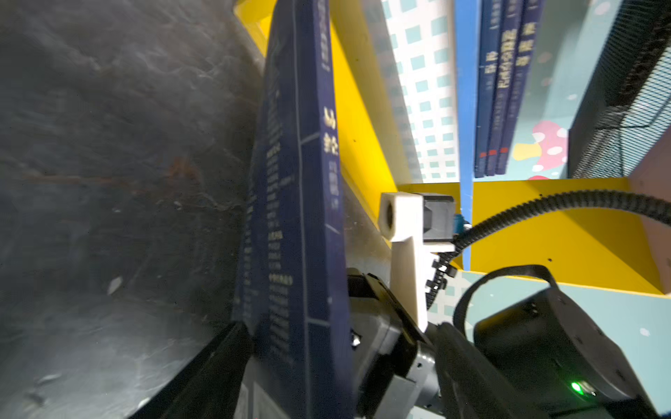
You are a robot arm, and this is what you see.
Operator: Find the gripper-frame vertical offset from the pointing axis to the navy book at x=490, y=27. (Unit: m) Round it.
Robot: 0.11 m up
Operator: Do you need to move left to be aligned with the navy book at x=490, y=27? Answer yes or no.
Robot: no
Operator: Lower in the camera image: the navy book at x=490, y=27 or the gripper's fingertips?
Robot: the gripper's fingertips
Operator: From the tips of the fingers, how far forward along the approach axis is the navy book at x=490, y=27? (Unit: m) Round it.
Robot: 0.09 m
